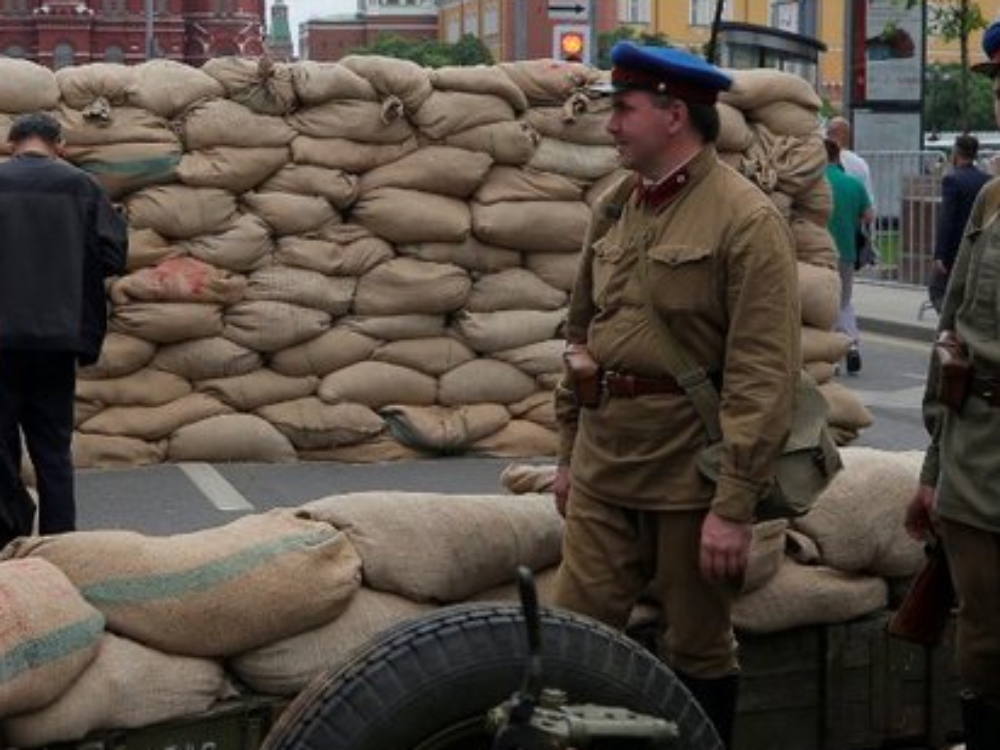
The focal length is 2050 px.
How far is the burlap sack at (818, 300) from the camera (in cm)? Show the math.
Endpoints: (819, 265), (819, 329)
True span ≈ 30.8 cm
Span in pixels = 329 − 265 = 64 px
Depth = focal length × true span / span in pixels = 2050 × 30.8 / 64 = 986.6 cm
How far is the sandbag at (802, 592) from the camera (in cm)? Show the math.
Endpoints: (734, 607), (887, 585)
True span ≈ 37.4 cm
Span in pixels = √((887 − 734)² + (607 − 585)²) = 155 px
Depth = focal length × true span / span in pixels = 2050 × 37.4 / 155 = 494.6 cm
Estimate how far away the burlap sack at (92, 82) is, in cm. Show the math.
Endpoints: (56, 75), (137, 68)
True span ≈ 37.5 cm
Span in pixels = √((137 − 56)² + (75 − 68)²) = 81 px
Depth = focal length × true span / span in pixels = 2050 × 37.5 / 81 = 949.1 cm
